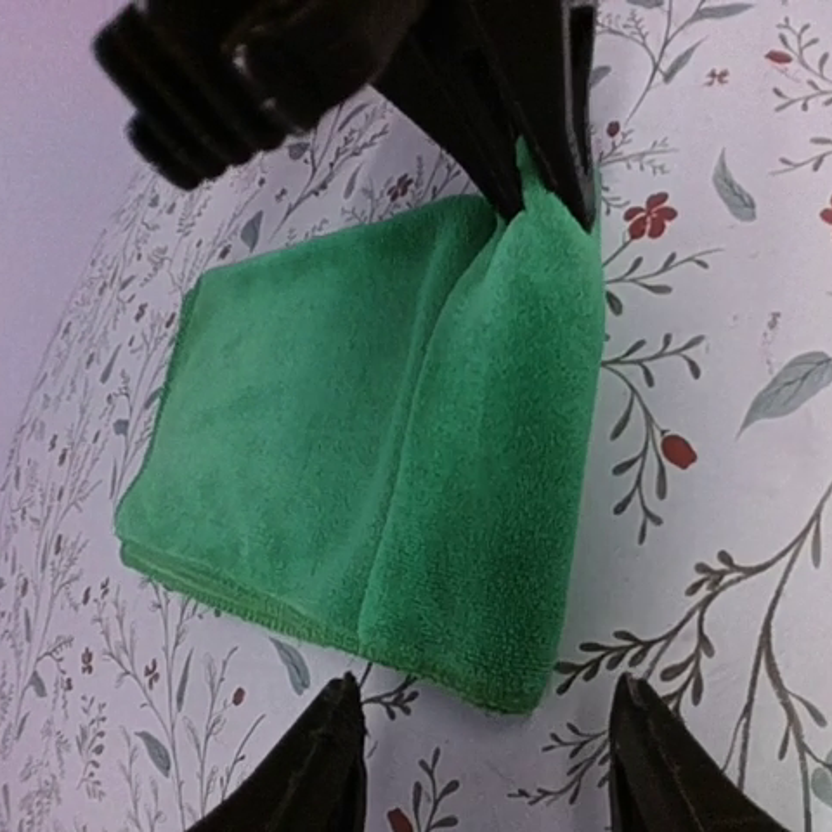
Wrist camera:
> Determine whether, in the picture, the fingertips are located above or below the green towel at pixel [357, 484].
below
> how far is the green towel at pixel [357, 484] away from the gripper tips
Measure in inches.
4.2 inches
